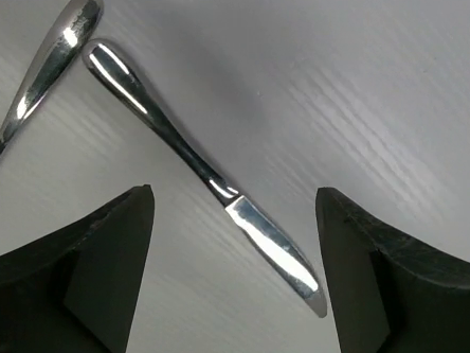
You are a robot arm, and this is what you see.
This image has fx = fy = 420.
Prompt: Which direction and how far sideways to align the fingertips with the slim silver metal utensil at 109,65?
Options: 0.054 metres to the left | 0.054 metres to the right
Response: 0.054 metres to the left

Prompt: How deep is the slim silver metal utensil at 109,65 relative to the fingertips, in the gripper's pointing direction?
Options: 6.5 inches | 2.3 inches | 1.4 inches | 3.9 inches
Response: 2.3 inches

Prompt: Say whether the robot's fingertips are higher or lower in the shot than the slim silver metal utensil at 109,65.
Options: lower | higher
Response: lower

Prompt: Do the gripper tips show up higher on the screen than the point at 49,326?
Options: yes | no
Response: yes

